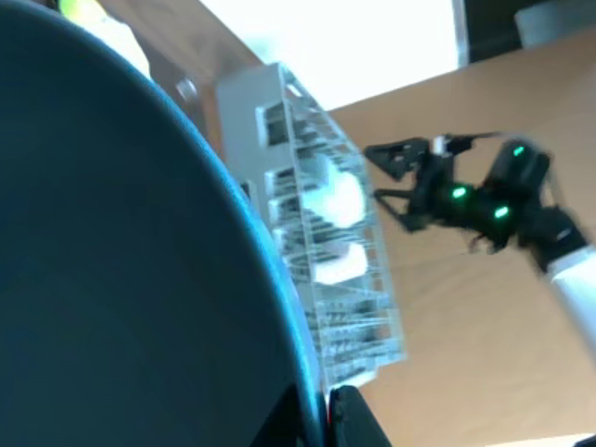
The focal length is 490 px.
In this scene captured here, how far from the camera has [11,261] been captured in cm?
14.1

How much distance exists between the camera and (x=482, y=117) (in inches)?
43.94

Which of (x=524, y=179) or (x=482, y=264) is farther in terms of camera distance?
(x=482, y=264)

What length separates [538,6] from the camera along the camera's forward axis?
1.103 m

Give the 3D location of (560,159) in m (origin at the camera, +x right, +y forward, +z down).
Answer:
(0.578, 1.047, -0.141)

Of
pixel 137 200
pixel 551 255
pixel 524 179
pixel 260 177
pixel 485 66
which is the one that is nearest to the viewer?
pixel 137 200

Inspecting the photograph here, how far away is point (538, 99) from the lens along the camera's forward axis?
107.7 cm

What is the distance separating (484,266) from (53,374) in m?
1.051

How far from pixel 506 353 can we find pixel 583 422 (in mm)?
200

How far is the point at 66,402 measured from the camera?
13.3 cm

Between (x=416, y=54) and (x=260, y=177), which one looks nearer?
(x=260, y=177)

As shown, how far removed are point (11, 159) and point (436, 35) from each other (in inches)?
41.04

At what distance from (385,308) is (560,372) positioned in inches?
15.37

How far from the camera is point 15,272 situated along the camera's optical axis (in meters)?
0.141

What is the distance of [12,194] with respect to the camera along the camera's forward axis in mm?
138

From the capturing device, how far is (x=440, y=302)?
108.6 centimetres

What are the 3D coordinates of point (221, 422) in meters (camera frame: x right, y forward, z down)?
(-0.018, 0.117, 0.048)

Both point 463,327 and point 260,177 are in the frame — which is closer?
point 260,177

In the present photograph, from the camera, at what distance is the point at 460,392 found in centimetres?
104.5

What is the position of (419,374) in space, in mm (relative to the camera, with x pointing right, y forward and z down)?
(275, 1078, 340)

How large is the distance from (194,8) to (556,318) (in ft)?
2.994

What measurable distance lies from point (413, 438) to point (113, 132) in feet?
3.651

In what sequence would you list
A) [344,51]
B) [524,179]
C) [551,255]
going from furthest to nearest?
1. [344,51]
2. [524,179]
3. [551,255]
